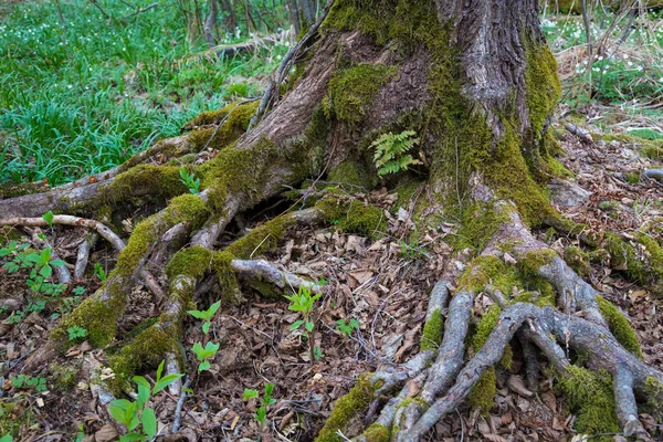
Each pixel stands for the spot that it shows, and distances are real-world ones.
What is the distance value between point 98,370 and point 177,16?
30.3 feet

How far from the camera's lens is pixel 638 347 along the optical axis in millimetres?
2699

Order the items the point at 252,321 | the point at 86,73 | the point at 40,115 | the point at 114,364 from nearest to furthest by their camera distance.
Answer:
the point at 114,364 < the point at 252,321 < the point at 40,115 < the point at 86,73

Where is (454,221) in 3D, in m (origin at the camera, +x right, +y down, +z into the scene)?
(0.89, 0.00, 3.59)

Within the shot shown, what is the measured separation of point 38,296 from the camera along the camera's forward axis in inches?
131

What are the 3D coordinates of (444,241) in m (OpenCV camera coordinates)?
(0.79, 0.14, 3.49)

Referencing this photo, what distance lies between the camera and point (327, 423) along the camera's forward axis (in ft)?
8.17

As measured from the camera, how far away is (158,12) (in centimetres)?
1080

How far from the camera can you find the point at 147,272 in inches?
132

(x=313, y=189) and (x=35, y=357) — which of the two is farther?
(x=313, y=189)

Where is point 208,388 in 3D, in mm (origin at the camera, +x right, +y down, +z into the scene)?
(-708, 962, 2865)

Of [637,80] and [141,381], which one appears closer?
[141,381]

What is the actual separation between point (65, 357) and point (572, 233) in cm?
332

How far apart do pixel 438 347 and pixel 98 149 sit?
4232 millimetres

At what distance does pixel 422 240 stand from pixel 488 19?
1.61 meters

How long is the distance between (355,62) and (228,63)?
4.64m

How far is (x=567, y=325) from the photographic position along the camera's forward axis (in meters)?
2.66

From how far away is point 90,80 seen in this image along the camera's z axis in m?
6.90

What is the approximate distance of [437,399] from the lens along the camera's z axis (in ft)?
8.02

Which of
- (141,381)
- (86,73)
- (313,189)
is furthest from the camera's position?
(86,73)

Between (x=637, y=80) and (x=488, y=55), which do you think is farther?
(x=637, y=80)

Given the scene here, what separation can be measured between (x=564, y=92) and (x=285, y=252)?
5.43m

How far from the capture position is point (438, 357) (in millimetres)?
2664
